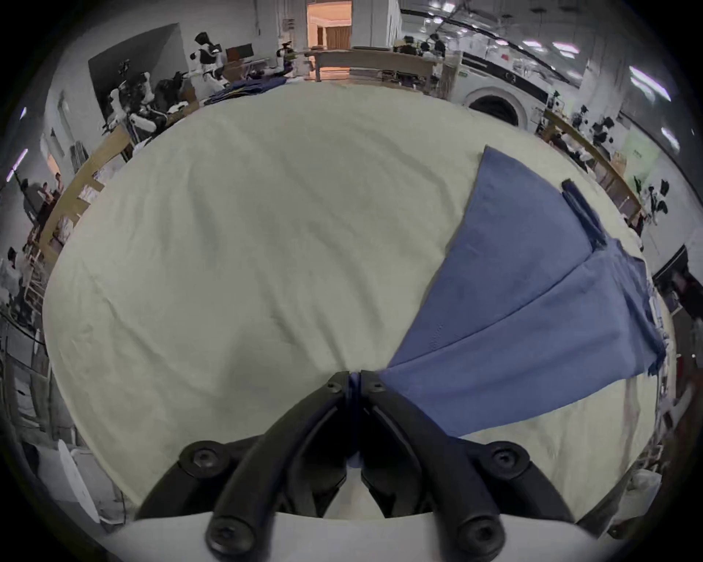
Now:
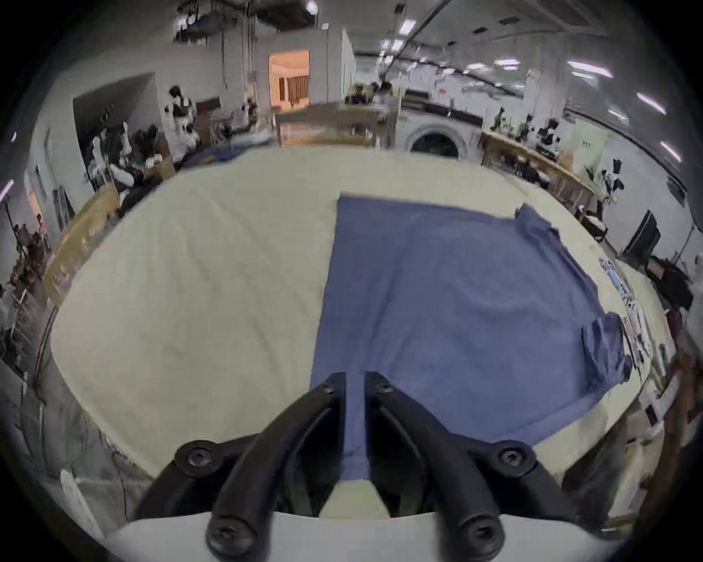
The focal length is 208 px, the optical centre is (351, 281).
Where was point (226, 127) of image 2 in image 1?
[258, 72]
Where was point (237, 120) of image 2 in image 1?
[271, 64]
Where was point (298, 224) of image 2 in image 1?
[352, 155]
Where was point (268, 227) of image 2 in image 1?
[308, 154]
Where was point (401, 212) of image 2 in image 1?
[490, 167]
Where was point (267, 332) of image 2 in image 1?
[297, 330]
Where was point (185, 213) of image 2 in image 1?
[196, 144]
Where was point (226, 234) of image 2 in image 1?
[244, 162]
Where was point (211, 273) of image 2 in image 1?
[214, 215]
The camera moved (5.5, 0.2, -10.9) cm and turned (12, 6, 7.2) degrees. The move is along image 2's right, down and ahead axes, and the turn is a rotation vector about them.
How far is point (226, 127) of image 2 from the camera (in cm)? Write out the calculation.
Same point in image 1: (258, 72)
Lens distortion: too large to triangulate
Depth ≈ 252.4 cm
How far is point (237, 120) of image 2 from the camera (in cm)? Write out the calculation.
Same point in image 1: (271, 64)
Lens distortion: too large to triangulate
Depth ≈ 241.3 cm
